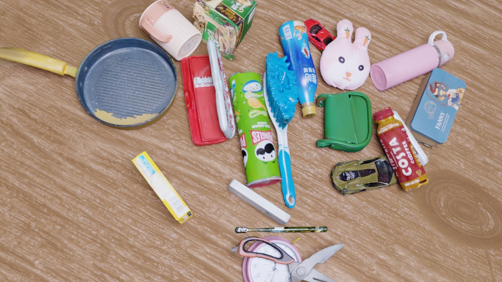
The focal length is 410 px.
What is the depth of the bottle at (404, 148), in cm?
85.3
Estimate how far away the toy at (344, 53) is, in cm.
92.3
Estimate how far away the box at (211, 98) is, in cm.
83.3
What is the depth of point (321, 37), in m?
0.939
